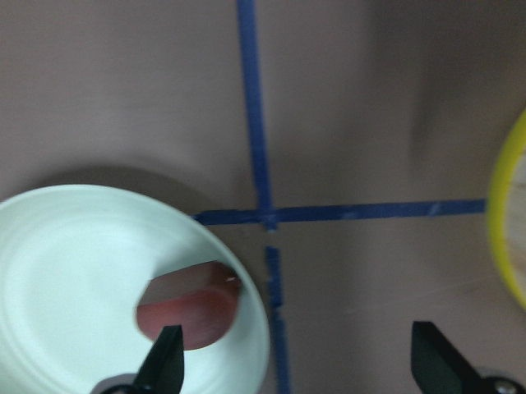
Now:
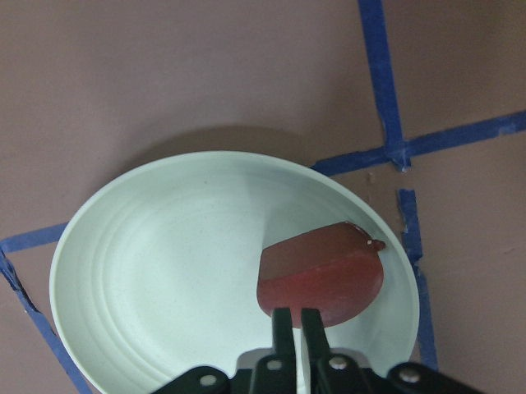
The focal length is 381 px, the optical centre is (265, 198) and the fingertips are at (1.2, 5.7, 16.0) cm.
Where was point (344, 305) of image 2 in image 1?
[200, 329]
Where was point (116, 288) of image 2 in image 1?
[11, 288]
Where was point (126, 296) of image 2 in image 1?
[20, 298]
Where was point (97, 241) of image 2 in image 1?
[1, 242]
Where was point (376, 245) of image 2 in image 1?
[233, 283]
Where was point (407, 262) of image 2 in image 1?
[259, 302]
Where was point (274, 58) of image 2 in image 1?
[177, 126]
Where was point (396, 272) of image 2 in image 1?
[251, 310]
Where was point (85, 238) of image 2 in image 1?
out of view
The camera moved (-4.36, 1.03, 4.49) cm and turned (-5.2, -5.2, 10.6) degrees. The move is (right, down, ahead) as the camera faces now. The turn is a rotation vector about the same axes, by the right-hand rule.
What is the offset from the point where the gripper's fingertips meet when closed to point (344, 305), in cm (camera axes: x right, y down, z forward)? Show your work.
Same point in image 1: (200, 329)
Lens distortion: small
Without the rotation = (200, 329) rotated by (5.2, 5.2, -10.6) degrees = (257, 297)
Disparity in x = 257 - 344 = -87 px
Pixels from centre = 257 - 265 = -8 px
Depth = (focal length * move right - pixels from centre * move ahead) / disparity = (381 * (-4.36) - (-8) * 4.49) / (-87) = (-1661.16 - (-35.92)) / (-87) = -1625.24 / (-87) = 18.7 cm
Right of the camera = (x - centre x) * depth / focal length = (344 - 265) * 18.7 / 381 = 3.9 cm
Down from the camera = (y - centre y) * depth / focal length = (305 - 198) * 18.7 / 381 = 5.3 cm
Offset = (right, down, depth) - fingertips = (3.9, 5.3, 18.7) - (1.2, 5.7, 16.0) = (2.7, -0.4, 2.7) cm
If I closed now, would that point be between the fingertips? no
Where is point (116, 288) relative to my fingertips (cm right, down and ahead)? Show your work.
Same point in image 1: (11, 288)
Lens distortion: small
Without the rotation = (11, 288) rotated by (5.2, 5.2, -10.6) degrees = (79, 287)
Disparity in x = 79 - 116 = -37 px
Pixels from centre = 79 - 265 = -186 px
Depth = (focal length * move right - pixels from centre * move ahead) / disparity = (381 * (-4.36) - (-186) * 4.49) / (-37) = (-1661.16 - (-835.14)) / (-37) = -826.02 / (-37) = 22.3 cm
Right of the camera = (x - centre x) * depth / focal length = (116 - 265) * 22.3 / 381 = -8.7 cm
Down from the camera = (y - centre y) * depth / focal length = (288 - 198) * 22.3 / 381 = 5.3 cm
Offset = (right, down, depth) - fingertips = (-8.7, 5.3, 22.3) - (1.2, 5.7, 16.0) = (-9.9, -0.4, 6.3) cm
If I closed now, would that point be between the fingertips? no
